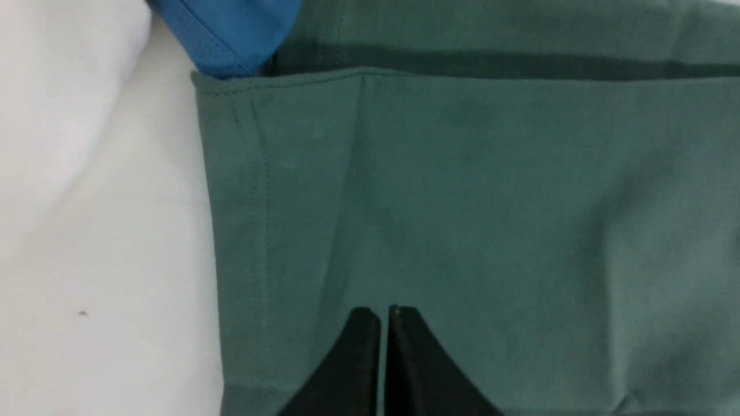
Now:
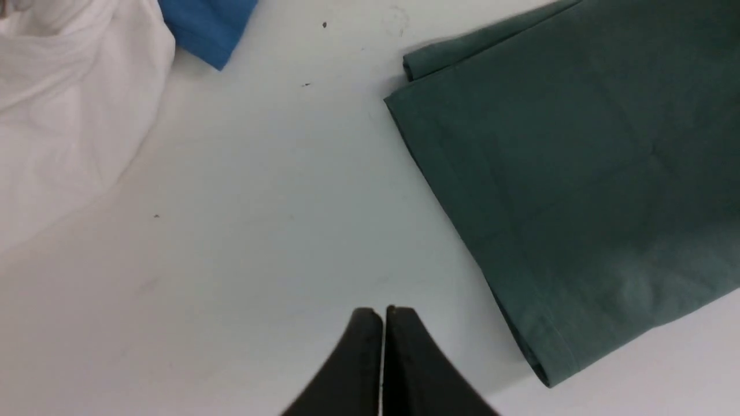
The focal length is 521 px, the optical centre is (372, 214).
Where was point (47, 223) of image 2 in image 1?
out of view
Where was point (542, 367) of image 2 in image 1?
out of view
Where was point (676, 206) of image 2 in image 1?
out of view
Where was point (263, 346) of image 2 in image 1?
out of view
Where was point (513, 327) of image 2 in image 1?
out of view
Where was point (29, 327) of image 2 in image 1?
out of view
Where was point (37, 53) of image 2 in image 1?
out of view
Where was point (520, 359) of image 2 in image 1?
out of view
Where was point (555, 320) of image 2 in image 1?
out of view
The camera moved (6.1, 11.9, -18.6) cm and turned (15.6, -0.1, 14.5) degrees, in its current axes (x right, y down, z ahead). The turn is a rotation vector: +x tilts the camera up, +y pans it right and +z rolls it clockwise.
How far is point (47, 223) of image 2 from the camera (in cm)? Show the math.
In image 1: out of view, so can't triangulate
Depth ~ 35.8 cm
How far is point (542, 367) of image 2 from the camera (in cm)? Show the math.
In image 1: out of view, so can't triangulate
Depth ~ 33.7 cm
